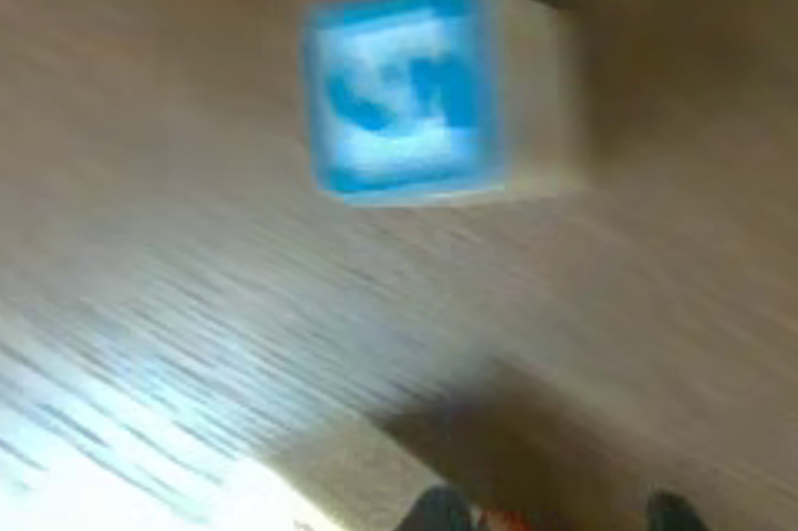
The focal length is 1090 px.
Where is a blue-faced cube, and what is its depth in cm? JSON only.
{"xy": [442, 81], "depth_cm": 15.9}
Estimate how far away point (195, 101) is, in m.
0.222
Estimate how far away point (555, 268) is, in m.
0.184
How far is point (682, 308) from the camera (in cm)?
17.4
